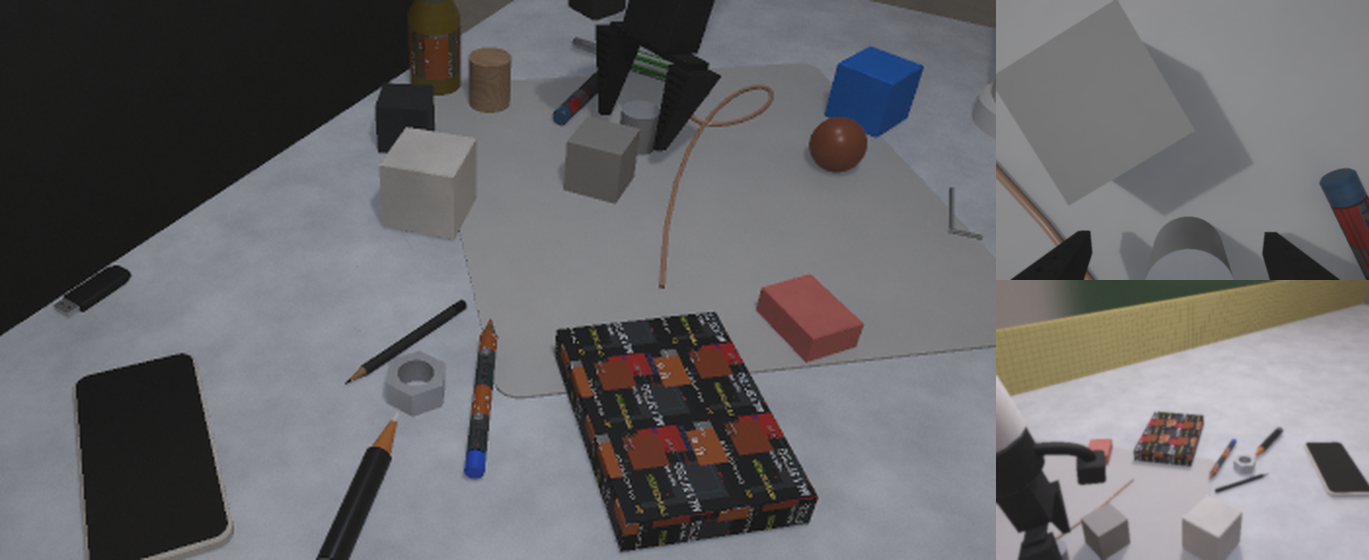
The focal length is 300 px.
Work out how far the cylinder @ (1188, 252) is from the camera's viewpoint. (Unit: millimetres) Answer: approximately 96 millimeters
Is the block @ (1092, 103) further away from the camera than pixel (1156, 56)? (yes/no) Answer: no
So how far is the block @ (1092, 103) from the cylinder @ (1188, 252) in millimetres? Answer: approximately 55 millimeters
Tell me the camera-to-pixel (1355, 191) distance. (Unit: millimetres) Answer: approximately 113 millimeters
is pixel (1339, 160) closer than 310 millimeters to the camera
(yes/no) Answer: yes
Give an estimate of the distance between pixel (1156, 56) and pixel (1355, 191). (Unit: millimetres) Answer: approximately 94 millimeters
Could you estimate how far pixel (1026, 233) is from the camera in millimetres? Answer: approximately 130 millimeters
